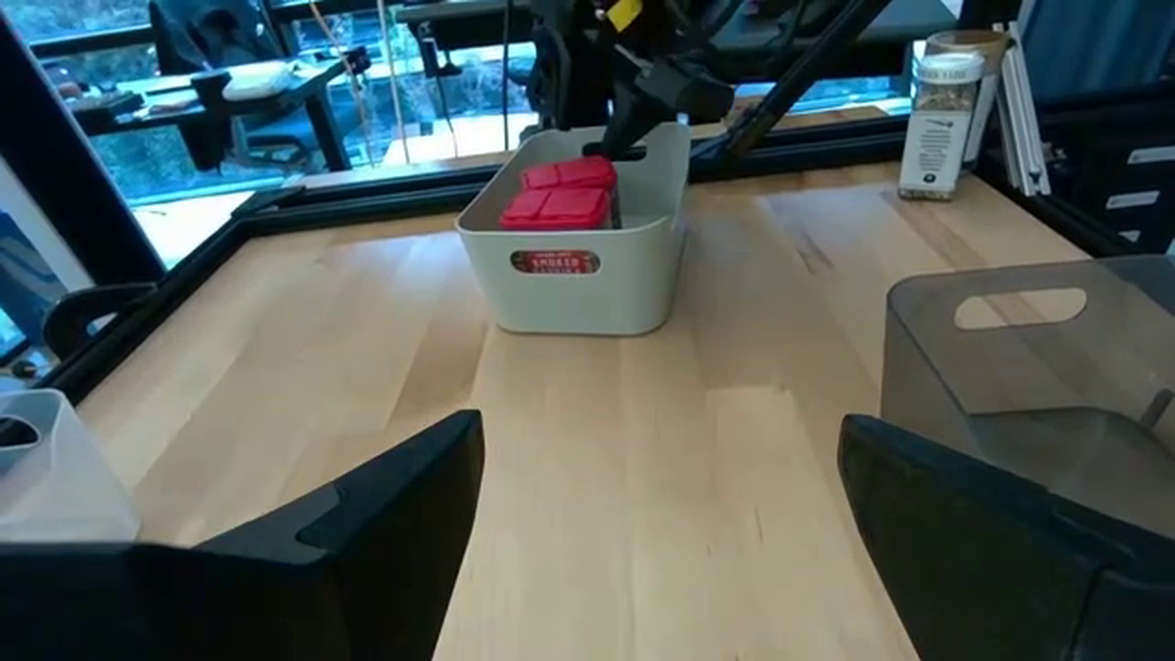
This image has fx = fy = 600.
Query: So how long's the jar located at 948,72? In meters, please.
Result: Probably 0.109 meters.
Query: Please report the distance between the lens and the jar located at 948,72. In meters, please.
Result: 0.444 meters, roughly.
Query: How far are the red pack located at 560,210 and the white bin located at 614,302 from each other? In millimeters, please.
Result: Straight line: 65 millimeters.
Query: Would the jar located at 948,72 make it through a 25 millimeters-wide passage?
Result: No
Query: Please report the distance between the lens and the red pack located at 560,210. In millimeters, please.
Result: 362 millimeters from the camera.
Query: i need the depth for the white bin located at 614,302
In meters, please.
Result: The white bin located at 614,302 sits about 0.367 meters away.
